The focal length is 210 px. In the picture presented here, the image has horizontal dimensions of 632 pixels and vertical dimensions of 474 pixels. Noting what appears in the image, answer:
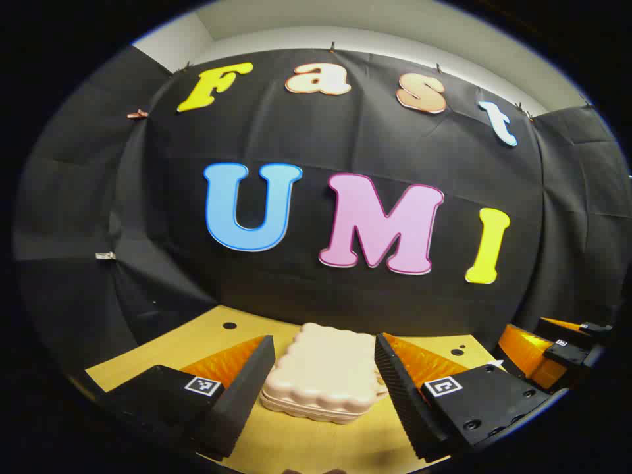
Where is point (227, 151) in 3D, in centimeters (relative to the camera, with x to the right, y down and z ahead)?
(-29.1, -31.2, 59.8)

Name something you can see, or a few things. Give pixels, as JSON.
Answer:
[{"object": "table", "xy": [300, 447]}]

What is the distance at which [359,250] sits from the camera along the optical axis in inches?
24.44

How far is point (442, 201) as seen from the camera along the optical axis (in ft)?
1.922

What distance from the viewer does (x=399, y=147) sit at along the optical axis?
0.582 meters

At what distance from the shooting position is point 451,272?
0.602m

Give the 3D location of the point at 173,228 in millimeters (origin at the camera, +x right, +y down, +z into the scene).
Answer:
(-549, -39, 685)

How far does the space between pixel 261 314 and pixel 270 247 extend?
1.113 ft

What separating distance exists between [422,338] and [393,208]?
593 millimetres

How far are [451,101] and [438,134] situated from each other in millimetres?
273

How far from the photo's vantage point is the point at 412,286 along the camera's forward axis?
62.7 centimetres

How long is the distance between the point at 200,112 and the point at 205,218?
1.557 ft

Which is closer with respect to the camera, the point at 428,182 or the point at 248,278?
the point at 428,182

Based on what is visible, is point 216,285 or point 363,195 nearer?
point 363,195

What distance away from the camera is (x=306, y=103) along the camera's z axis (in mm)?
581

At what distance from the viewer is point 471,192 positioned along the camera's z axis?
22.80 inches

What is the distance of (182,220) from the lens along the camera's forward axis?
0.668 meters
